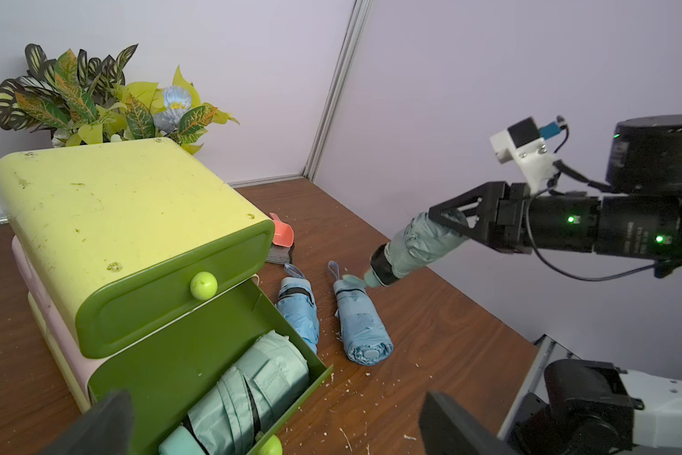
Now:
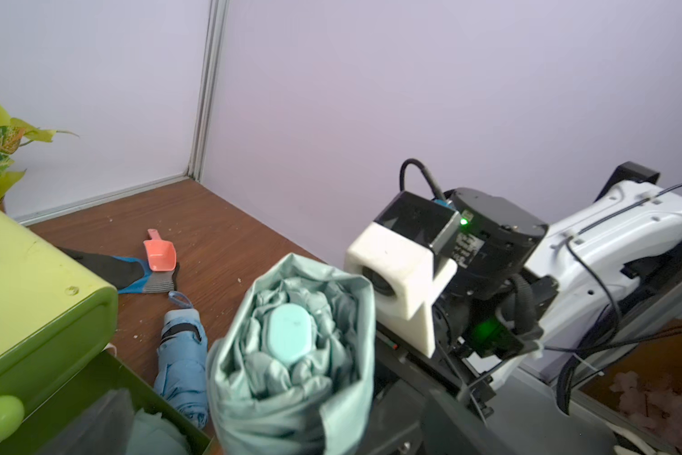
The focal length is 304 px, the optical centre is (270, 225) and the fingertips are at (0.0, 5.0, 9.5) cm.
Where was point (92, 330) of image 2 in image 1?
[255, 252]
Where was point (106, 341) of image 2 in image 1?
[258, 267]
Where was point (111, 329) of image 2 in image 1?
[263, 259]
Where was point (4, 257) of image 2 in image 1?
[208, 187]
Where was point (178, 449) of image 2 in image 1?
[300, 366]
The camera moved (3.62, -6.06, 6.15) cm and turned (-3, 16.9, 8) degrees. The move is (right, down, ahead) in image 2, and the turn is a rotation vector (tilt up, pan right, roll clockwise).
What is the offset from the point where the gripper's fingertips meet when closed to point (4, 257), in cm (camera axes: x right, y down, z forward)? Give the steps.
In image 1: (208, 187)
Lens distortion: small
Corrected for the turn = (208, 187) rotated by (3, -16.9, -8) degrees = (98, 182)
Parallax in x = 98 - 4 = 94 px
Pixels from centre = 98 - 270 = -172 px
Depth = (focal length · move right - pixels from centre · move ahead) / parallax = (304 · 3.62 - (-172) · 6.15) / 94 = (1100.48 - (-1057.8)) / 94 = 2158.28 / 94 = 23.0 cm
Right of the camera ≈ -20.1 cm
Down from the camera ≈ 2.2 cm
From the fingertips = (right, down, depth) - fingertips = (-20.1, 2.2, 23.0) - (0.0, 5.0, 9.5) = (-20.1, -2.8, 13.5) cm
Between the fingers? no
